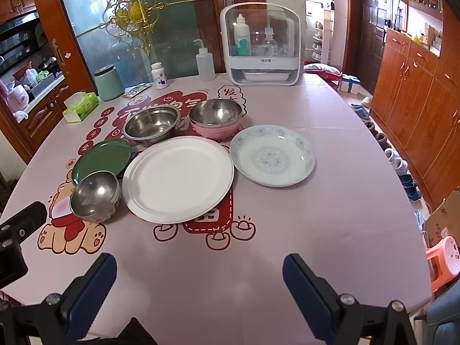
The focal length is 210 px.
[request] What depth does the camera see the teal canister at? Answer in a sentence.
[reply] In this image, the depth of the teal canister is roughly 0.707 metres.
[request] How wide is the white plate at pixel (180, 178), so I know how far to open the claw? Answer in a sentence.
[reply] To fit around the white plate at pixel (180, 178), the fingers should spread 0.223 metres.
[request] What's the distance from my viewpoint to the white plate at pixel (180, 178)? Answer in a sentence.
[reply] Seen from the camera, the white plate at pixel (180, 178) lies at a depth of 0.423 metres.
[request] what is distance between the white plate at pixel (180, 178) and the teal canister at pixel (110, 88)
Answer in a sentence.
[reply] The real-world distance between the white plate at pixel (180, 178) and the teal canister at pixel (110, 88) is approximately 0.583 metres.
